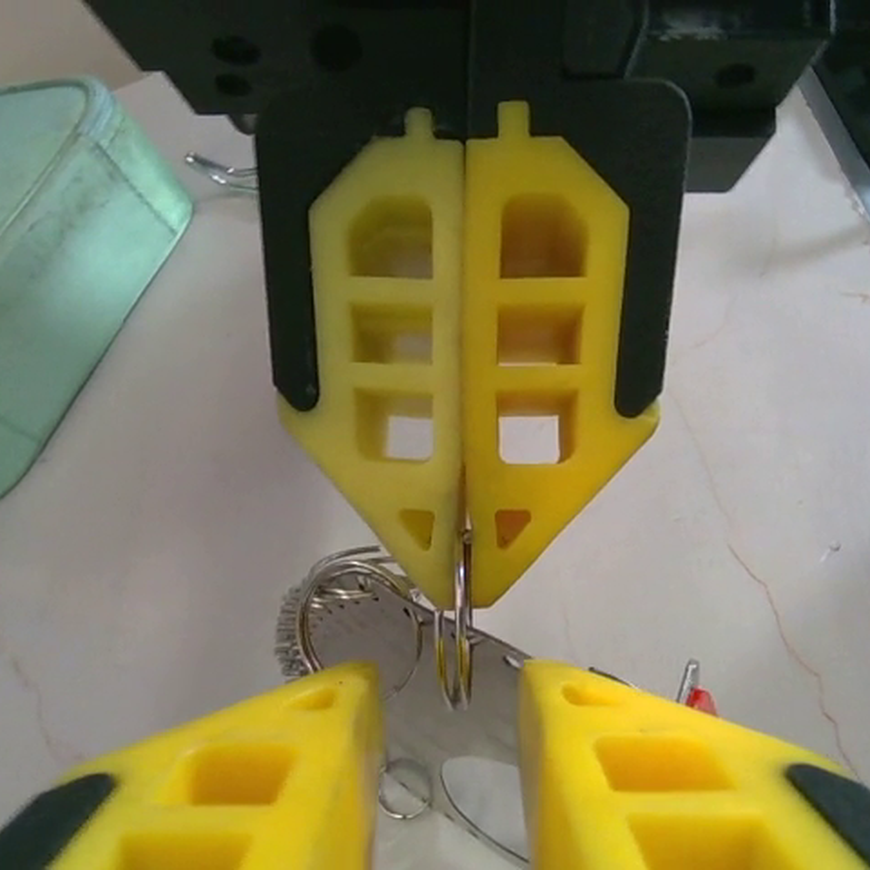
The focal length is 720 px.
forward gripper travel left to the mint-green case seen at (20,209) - 12.3 in.
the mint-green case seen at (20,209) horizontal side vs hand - Left.
